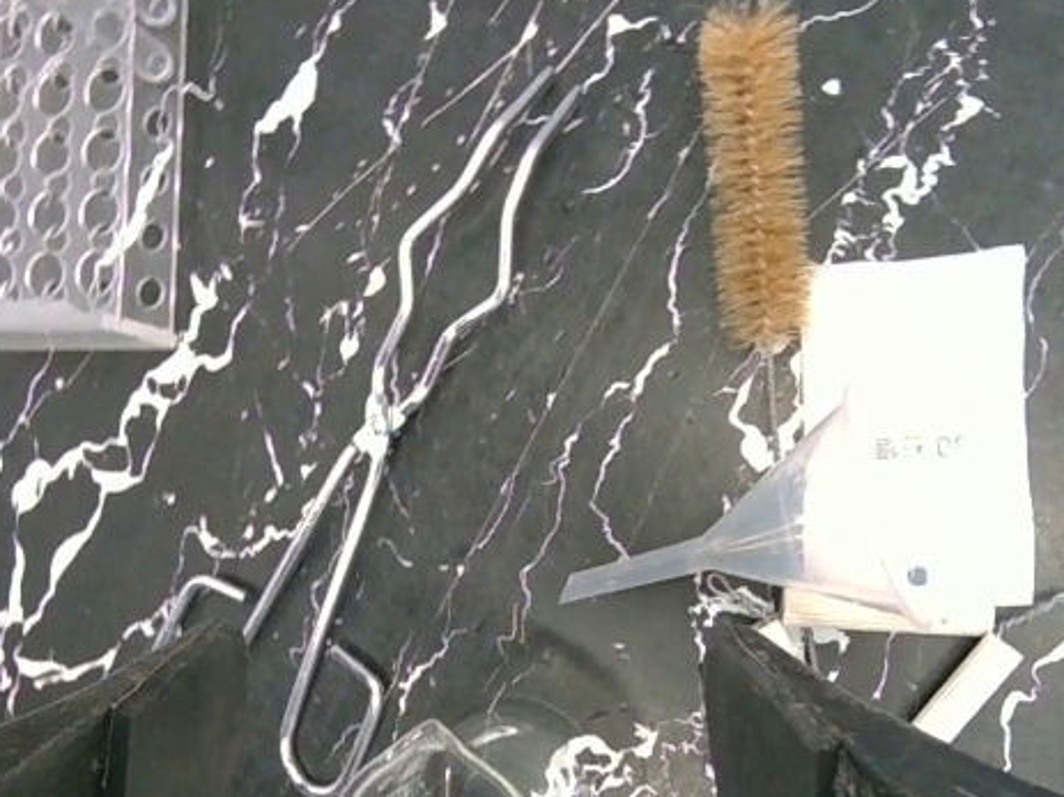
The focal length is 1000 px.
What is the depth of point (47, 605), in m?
0.352
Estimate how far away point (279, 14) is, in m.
0.326
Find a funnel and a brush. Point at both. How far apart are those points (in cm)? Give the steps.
Funnel: pixel (846, 527), depth ≈ 27.6 cm
Brush: pixel (745, 58), depth ≈ 26.5 cm
Offset across the image ≈ 12.9 cm
Depth offset = 27.6 - 26.5 = 1.1 cm
Straight-line distance = √(offset across the image² + depth offset²) = √(12.9² + 1.1²) = 12.9 cm
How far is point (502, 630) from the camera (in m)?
0.307
